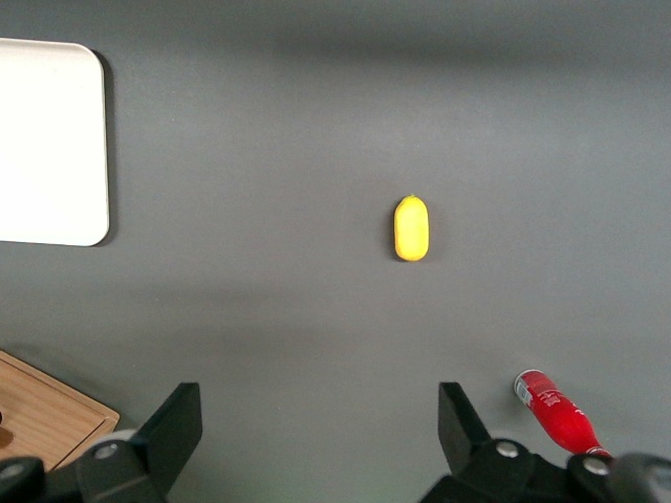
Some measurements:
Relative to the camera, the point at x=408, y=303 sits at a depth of five hundred eighty-nine millimetres.
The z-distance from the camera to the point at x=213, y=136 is five hundred forty-nine millimetres.
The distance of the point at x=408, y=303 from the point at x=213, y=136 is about three hundred sixty millimetres.
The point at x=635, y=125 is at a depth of five hundred fifty millimetres.
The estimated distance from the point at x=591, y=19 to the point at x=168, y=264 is six hundred sixty-five millimetres.
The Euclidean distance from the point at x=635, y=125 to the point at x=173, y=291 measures six hundred ninety millimetres.
